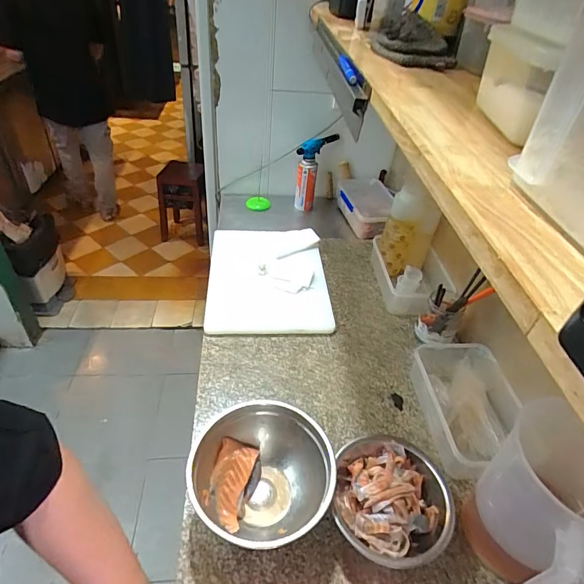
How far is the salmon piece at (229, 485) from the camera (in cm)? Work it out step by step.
Edge pixels: (248, 443), (223, 528)
True size ≈ 14.0 cm
Apparent size = √((248 - 223)² + (528 - 443)²) = 89 px
Focal length ≈ 400 px
Depth = focal length × true size / apparent size = 400 × 14.0 / 89 = 62.9 cm
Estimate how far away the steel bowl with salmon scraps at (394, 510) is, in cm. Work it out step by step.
Edge pixels: (391, 435), (392, 569)
True size ≈ 20.4 cm
Apparent size = √((392 - 391)² + (569 - 435)²) = 134 px
Depth = focal length × true size / apparent size = 400 × 20.4 / 134 = 60.9 cm
